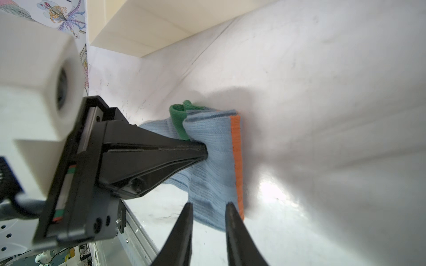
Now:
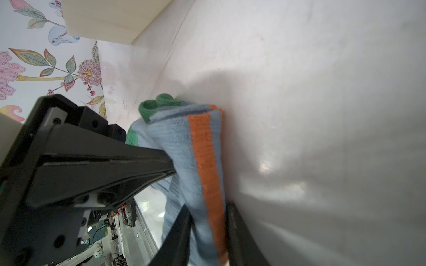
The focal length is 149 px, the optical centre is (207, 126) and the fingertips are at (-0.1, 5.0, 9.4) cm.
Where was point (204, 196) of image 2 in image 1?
[235, 170]
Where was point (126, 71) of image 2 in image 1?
[130, 79]
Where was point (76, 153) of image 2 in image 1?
[131, 143]
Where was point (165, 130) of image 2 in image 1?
[213, 124]
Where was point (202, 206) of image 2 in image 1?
[233, 178]
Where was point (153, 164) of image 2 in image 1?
[189, 151]
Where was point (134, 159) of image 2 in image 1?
[175, 147]
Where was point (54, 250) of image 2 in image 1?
[106, 227]
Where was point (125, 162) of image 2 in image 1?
[170, 150]
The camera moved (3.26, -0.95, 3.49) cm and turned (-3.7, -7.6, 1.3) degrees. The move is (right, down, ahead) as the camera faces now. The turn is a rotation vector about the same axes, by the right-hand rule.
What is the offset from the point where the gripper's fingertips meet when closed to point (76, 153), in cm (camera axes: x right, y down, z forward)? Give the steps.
Same point in image 1: (131, 143)
Lens distortion: small
Corrected for the turn = (131, 143) rotated by (3.7, 7.6, -1.3) degrees = (155, 134)
Shift in x = 155 − 76 = 79 px
Pixels from centre = 155 − 207 = -52 px
Depth = (focal length × move right − pixels from centre × move ahead) ÷ shift = (149 × 3.26 − (-52) × 3.49) ÷ 79 = (485.74 − (-181.48)) ÷ 79 = 667.22 ÷ 79 = 8.4 cm
Right of the camera = (x − centre x) × depth ÷ focal length = (76 − 207) × 8.4 ÷ 149 = -7.4 cm
Down from the camera = (y − centre y) × depth ÷ focal length = (153 − 126) × 8.4 ÷ 149 = 1.5 cm
From the fingertips = (right, down, depth) − fingertips = (-7.4, 1.5, 8.4) − (-0.1, 5.0, 9.4) = (-7.3, -3.5, -1.0) cm
Between the fingers? no
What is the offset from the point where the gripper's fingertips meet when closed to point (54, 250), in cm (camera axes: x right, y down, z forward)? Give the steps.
Same point in image 1: (106, 227)
Lens distortion: small
Corrected for the turn = (106, 227) rotated by (3.7, 7.6, -1.3) degrees = (138, 209)
Shift in x = 138 − 54 = 84 px
Pixels from centre = 138 − 207 = -69 px
Depth = (focal length × move right − pixels from centre × move ahead) ÷ shift = (149 × 3.26 − (-69) × 3.49) ÷ 84 = (485.74 − (-240.81)) ÷ 84 = 726.55 ÷ 84 = 8.6 cm
Right of the camera ≈ -8.8 cm
Down from the camera ≈ 6.8 cm
From the fingertips = (right, down, depth) − fingertips = (-8.8, 6.8, 8.6) − (-0.1, 5.0, 9.4) = (-8.7, 1.8, -0.8) cm
Between the fingers? no
